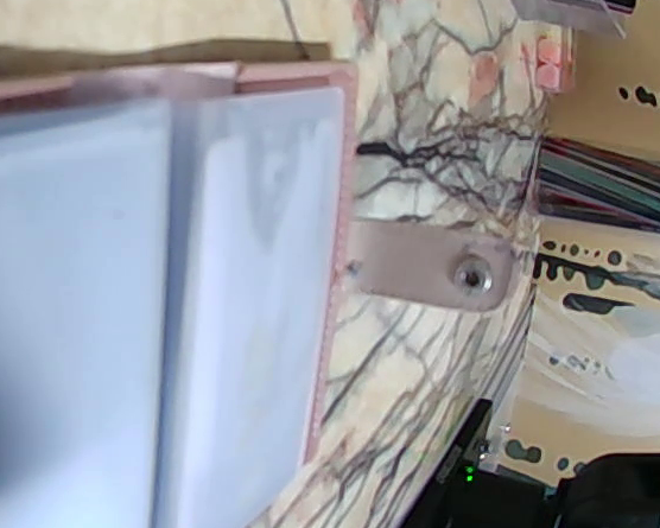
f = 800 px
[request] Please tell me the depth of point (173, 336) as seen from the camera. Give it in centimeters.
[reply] 12.6 cm.
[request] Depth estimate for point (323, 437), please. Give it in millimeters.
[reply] 237 mm.
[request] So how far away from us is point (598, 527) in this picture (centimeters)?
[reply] 39.8 cm from the camera.
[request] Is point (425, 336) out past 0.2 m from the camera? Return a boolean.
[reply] true
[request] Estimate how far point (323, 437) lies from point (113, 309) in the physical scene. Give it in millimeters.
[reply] Roughly 142 mm in a straight line.
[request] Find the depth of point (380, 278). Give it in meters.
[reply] Point (380, 278) sits about 0.214 m away.
